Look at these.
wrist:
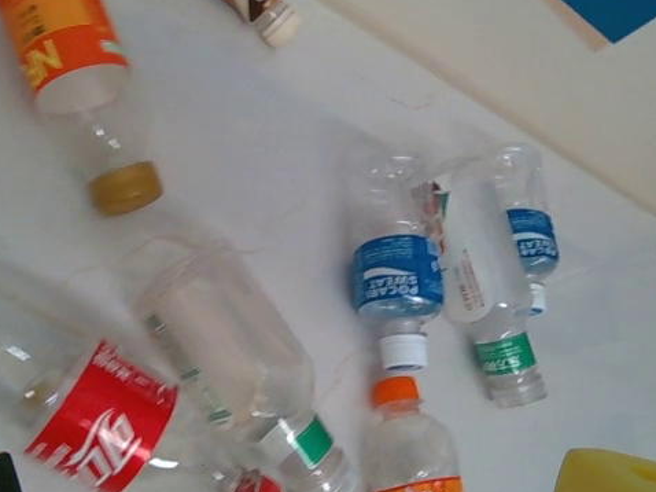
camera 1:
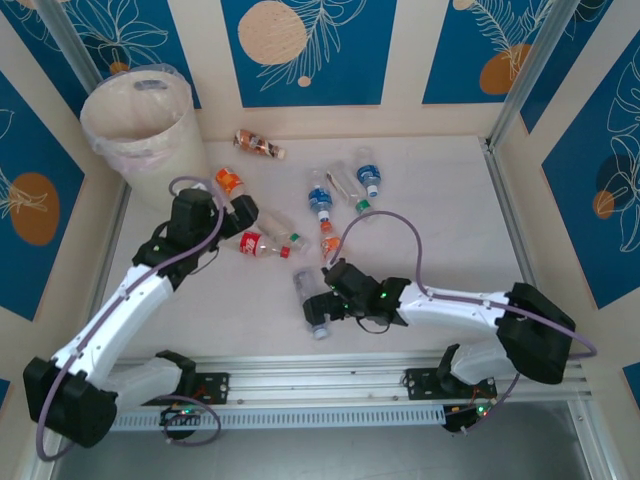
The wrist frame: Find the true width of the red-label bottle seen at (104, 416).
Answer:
4.6 centimetres
